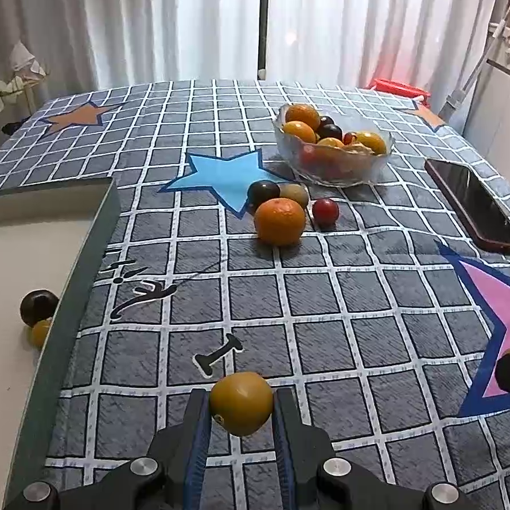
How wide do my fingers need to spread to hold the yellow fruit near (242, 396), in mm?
21 millimeters

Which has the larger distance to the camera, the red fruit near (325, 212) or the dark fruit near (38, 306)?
the red fruit

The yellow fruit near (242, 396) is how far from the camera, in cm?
11.1 centimeters

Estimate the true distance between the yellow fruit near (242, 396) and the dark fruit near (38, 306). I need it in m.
0.157 meters

